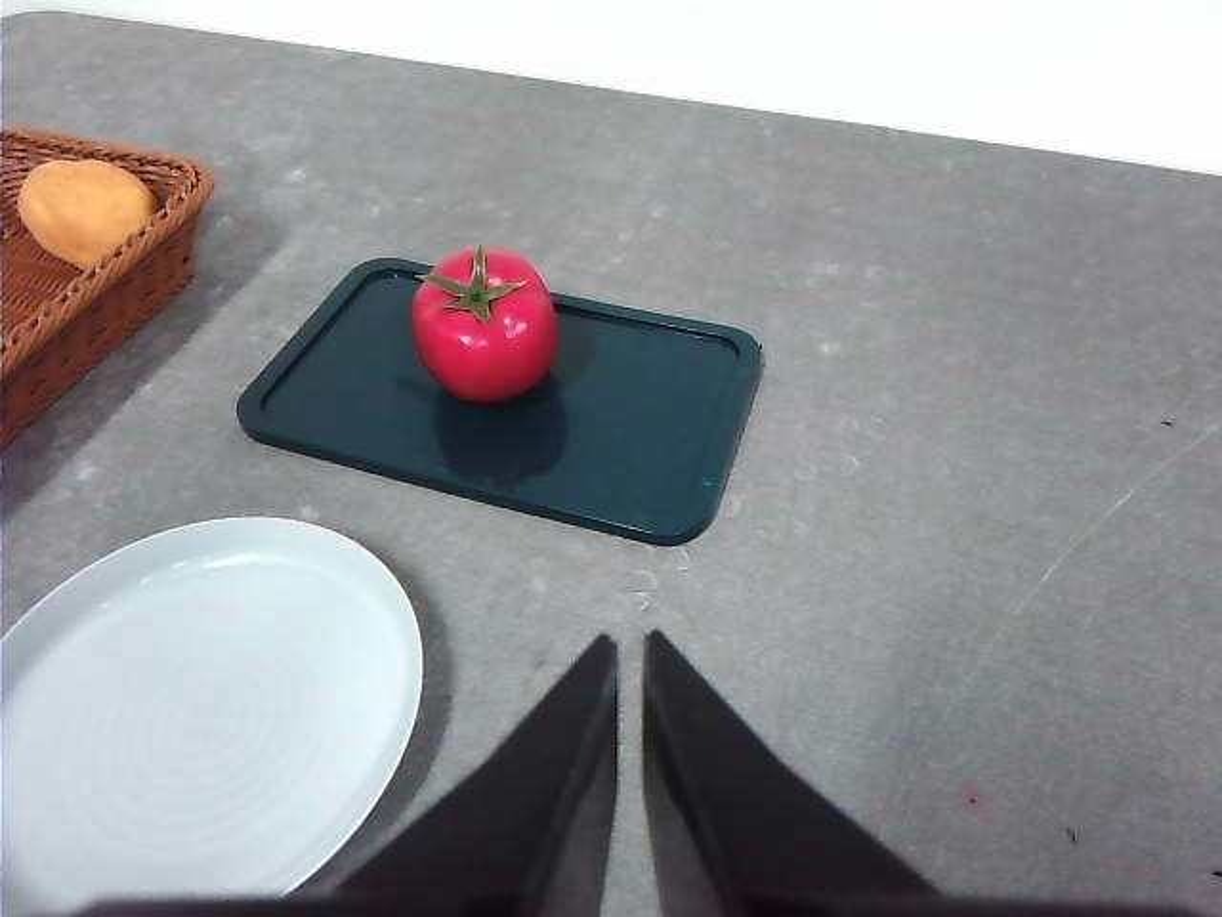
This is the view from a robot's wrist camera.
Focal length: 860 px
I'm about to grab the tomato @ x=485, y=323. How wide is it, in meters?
Approximately 0.073 meters

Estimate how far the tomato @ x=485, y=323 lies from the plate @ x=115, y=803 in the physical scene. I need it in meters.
Approximately 0.257 meters

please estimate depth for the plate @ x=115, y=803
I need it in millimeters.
Approximately 331 millimeters

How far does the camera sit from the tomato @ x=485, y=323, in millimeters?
Approximately 434 millimeters

